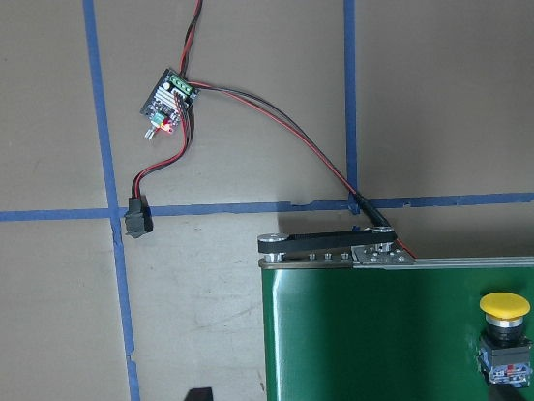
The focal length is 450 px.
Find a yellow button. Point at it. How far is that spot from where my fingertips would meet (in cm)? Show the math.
Where the fingertips would meet: pixel (346, 395), depth ≈ 16.0 cm
Yellow button: pixel (504, 305), depth ≈ 37.6 cm
Ahead = object depth − fingertip depth = 37.6 − 16.0 = 21.6 cm
Right of the fingertips ≈ 14.9 cm
Down from the fingertips ≈ 0.2 cm
Total distance = √(ahead² + right² + down²) = √(21.6² + 14.9² + 0.2²) = 26.2 cm
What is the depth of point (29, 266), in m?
0.457
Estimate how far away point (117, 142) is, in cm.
43.4
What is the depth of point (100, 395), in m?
0.484
